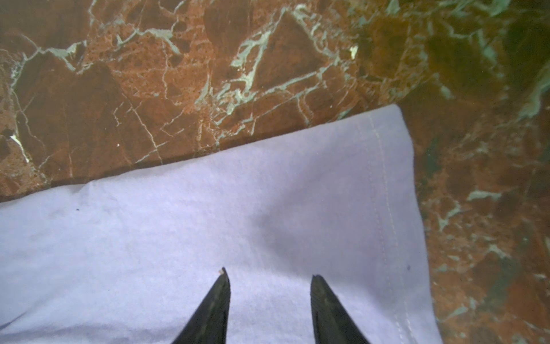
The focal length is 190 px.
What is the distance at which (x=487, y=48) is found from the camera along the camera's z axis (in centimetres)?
9.9

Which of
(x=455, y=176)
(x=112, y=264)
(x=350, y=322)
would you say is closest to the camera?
(x=350, y=322)

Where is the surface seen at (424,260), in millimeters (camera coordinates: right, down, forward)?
(85, 44, 105)

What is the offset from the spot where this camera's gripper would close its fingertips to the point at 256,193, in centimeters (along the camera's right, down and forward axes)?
(-0.6, -3.9, 2.4)

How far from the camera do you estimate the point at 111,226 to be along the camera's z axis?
0.137 m

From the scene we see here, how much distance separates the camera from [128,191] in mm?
131

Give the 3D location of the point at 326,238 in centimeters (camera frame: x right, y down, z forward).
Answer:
(3.4, 3.5, 11.1)

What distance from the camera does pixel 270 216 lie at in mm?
117

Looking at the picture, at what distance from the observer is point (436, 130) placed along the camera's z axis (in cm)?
10.4

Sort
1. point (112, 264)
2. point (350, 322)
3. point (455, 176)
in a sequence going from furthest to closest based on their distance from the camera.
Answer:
1. point (112, 264)
2. point (455, 176)
3. point (350, 322)

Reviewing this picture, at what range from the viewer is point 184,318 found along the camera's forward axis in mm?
130

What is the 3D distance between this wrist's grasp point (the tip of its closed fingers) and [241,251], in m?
0.032

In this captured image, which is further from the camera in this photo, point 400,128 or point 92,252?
point 92,252

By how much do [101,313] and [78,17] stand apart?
20.4 centimetres

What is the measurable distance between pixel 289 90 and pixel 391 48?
0.193 feet

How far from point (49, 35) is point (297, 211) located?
8.83 inches

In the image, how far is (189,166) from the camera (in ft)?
0.400

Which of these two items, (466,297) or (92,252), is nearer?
(466,297)

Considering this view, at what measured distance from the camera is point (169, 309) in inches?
5.17

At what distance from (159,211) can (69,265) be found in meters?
0.088

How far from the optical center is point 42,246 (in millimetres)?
148

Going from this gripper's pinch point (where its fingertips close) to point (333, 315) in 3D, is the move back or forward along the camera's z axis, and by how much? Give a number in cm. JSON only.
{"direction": "back", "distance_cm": 2.8}

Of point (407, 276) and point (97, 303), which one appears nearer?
point (407, 276)

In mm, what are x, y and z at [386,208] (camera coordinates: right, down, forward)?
(65, 18, 106)

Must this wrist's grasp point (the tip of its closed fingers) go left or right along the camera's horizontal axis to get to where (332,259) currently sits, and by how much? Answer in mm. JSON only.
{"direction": "right", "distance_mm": 38}

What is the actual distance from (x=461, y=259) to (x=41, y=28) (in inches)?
12.60

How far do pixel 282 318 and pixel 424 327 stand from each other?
0.077 meters
